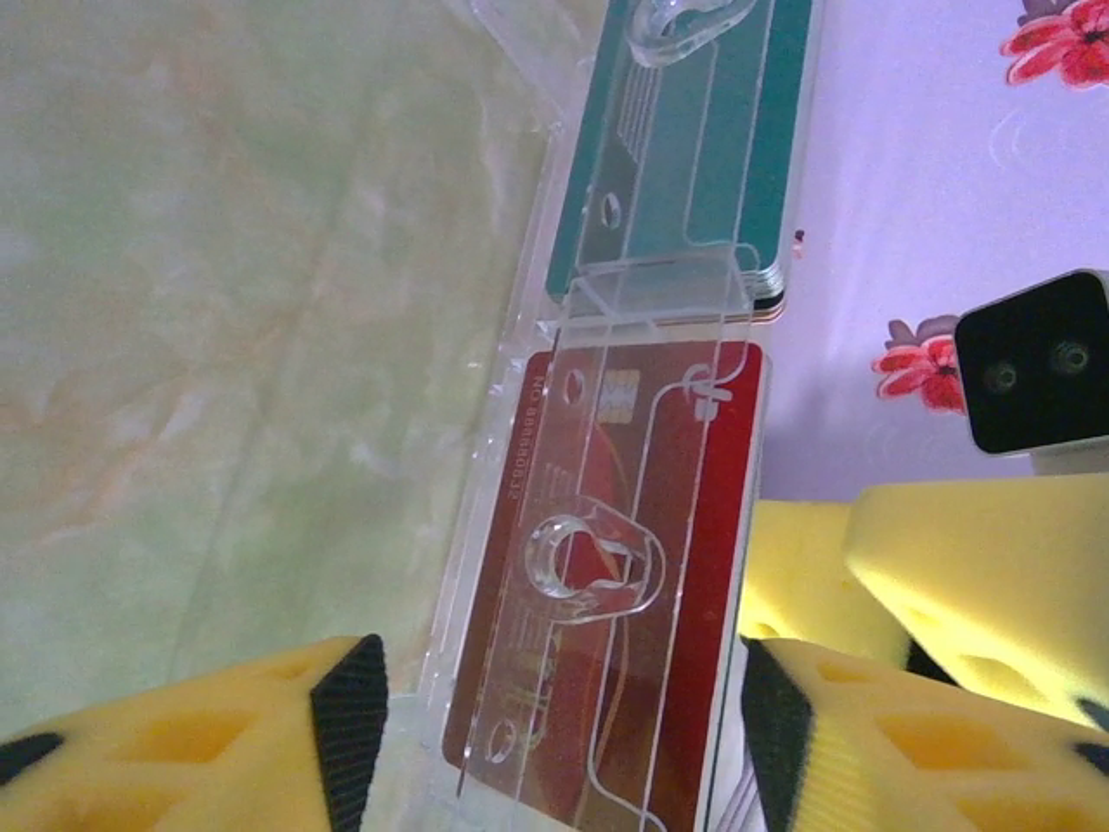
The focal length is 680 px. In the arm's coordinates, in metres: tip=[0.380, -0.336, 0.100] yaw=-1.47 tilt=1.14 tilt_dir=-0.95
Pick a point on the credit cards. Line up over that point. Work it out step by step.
Credit cards: pixel (676, 522)
Where the gripper would land: (197, 553)
Error right in the picture ≈ 0.025 m
Error up in the picture ≈ 0.011 m
Picture right, in the arm's axes = (cos(yaw), sin(yaw)) = (cos(-1.47), sin(-1.47)) = (0.101, -0.995)
Picture up, in the arm's axes = (-sin(yaw), cos(yaw)) = (0.995, 0.101)
Move = error right × picture right + error up × picture up = 0.025 × (0.101, -0.995) + 0.011 × (0.995, 0.101) = (0.013, -0.024) m
Target = tip + move = (0.380, -0.336) + (0.013, -0.024) = (0.393, -0.360) m
Distance to move = √(0.013² + (-0.024)²) = 0.027 m
Lined up already (within 0.02 m)? 0.027 ≥ 0.02, so no
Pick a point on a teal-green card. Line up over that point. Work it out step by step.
Teal-green card: pixel (693, 158)
Where the gripper would land: (197, 553)
Error right in the picture ≈ 0.044 m
Error up in the picture ≈ 0.077 m
Picture right, in the arm's axes = (cos(yaw), sin(yaw)) = (cos(-1.47), sin(-1.47)) = (0.101, -0.995)
Picture up, in the arm's axes = (-sin(yaw), cos(yaw)) = (0.995, 0.101)
Move = error right × picture right + error up × picture up = 0.044 × (0.101, -0.995) + 0.077 × (0.995, 0.101) = (0.081, -0.036) m
Target = tip + move = (0.380, -0.336) + (0.081, -0.036) = (0.461, -0.372) m
Distance to move = √(0.081² + (-0.036)²) = 0.089 m
Lined up already (within 0.02 m)? 0.089 ≥ 0.02, so no
